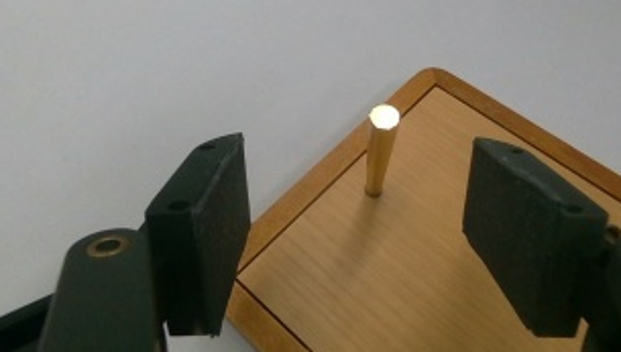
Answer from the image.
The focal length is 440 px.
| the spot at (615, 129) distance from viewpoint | 18 cm |
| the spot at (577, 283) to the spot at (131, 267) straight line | 8 cm |
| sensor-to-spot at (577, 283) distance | 8 cm |
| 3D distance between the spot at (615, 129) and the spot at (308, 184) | 14 cm |
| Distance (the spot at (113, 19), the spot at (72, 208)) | 10 cm |
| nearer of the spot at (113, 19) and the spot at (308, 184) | the spot at (308, 184) |
